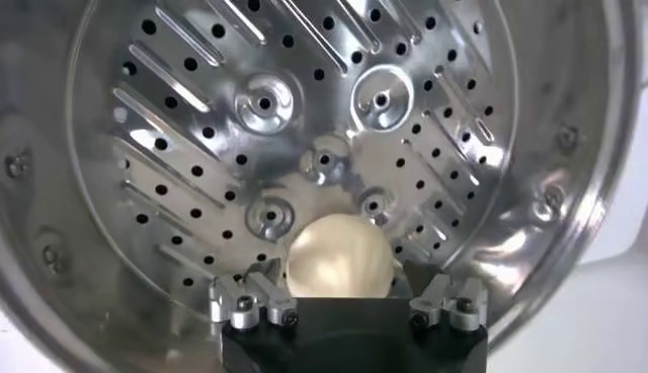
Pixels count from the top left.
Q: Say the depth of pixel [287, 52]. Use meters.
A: 0.185 m
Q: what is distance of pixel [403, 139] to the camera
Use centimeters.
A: 22.4 cm
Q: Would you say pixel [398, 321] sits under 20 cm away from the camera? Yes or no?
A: yes
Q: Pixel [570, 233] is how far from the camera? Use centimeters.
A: 20.3 cm
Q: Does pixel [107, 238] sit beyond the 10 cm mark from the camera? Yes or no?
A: yes
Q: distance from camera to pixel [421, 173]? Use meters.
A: 0.239 m
